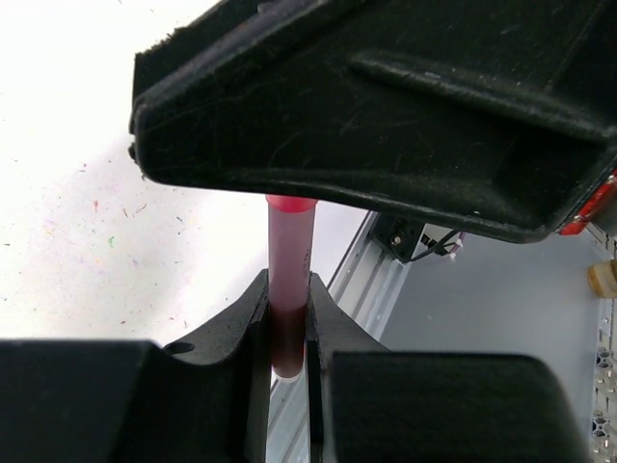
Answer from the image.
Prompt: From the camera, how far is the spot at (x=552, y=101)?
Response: Relative to the camera, the spot at (x=552, y=101) sits at a depth of 6.4 centimetres.

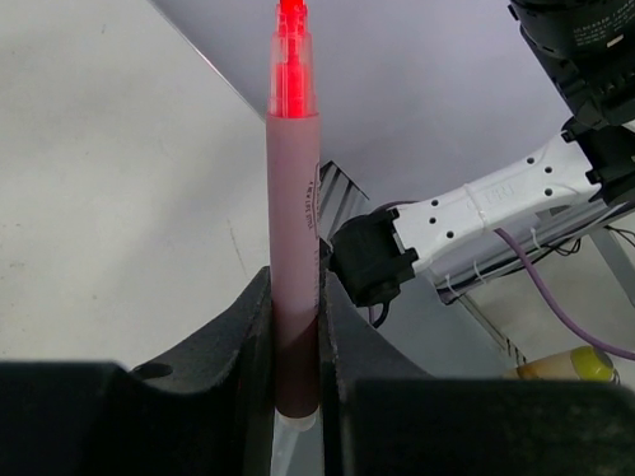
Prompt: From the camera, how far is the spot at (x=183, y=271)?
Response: Relative to the camera, the spot at (x=183, y=271) sits at a depth of 48.6 centimetres.

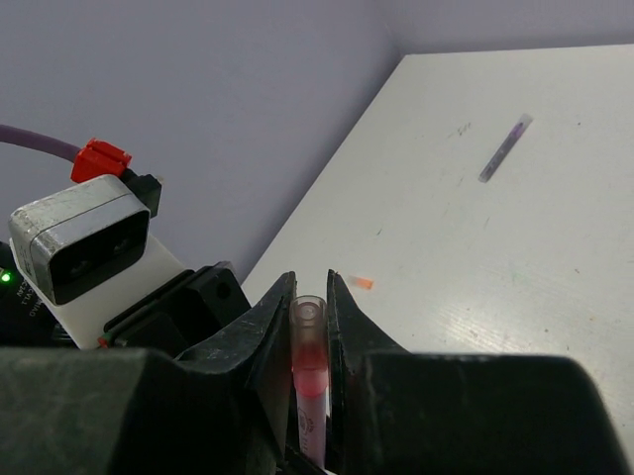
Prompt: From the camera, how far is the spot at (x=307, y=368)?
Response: Relative to the camera, the spot at (x=307, y=368) sits at a depth of 12.9 centimetres.

